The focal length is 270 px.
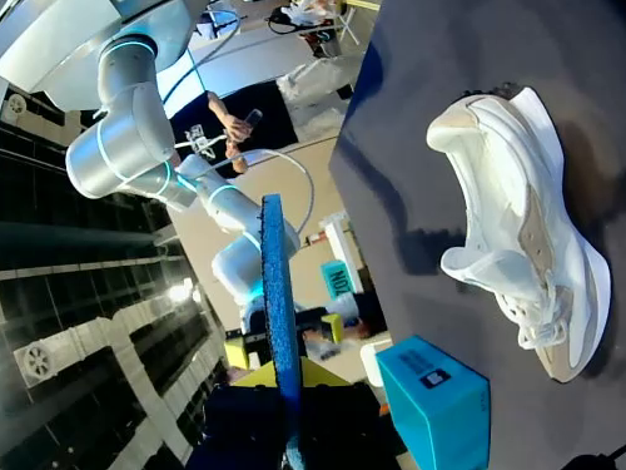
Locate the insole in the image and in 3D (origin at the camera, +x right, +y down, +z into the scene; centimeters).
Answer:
(281, 313), at (-1.0, 2.4, 7.9)

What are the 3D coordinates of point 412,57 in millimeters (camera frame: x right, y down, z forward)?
(147, -259, 300)

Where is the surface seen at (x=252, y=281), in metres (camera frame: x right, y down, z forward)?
(-0.112, 0.085, 0.474)

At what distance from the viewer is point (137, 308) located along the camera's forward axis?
4278 mm

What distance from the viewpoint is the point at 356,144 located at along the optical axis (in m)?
0.670

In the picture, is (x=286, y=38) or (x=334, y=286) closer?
(x=334, y=286)

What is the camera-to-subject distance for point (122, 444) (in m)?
2.323

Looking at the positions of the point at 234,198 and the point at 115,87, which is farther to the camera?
the point at 234,198

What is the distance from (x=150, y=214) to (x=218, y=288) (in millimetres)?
4628

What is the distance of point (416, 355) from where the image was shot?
0.589m

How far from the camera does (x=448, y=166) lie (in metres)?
0.345

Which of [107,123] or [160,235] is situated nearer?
[107,123]

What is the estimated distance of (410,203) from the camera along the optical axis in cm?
51.4

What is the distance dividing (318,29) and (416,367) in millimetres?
2327

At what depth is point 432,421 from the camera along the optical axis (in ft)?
1.111

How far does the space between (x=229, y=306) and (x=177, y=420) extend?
4.036 m

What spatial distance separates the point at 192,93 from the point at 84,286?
3833 mm

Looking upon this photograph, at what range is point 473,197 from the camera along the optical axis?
21.5 cm
